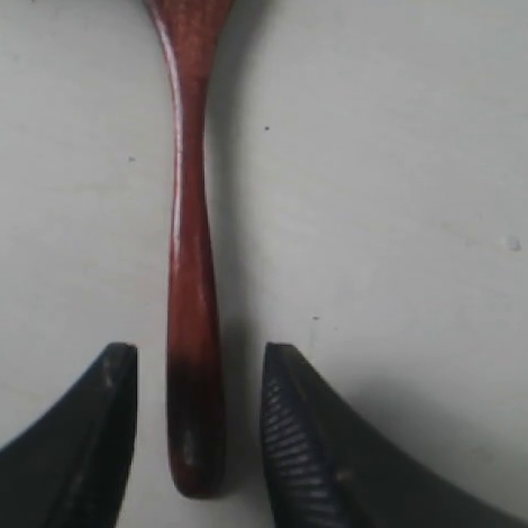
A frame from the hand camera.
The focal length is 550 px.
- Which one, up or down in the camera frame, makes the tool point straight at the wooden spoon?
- Up.
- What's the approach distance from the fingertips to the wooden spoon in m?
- Roughly 0.052 m.
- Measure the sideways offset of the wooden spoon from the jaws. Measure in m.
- Left by 0.003 m.
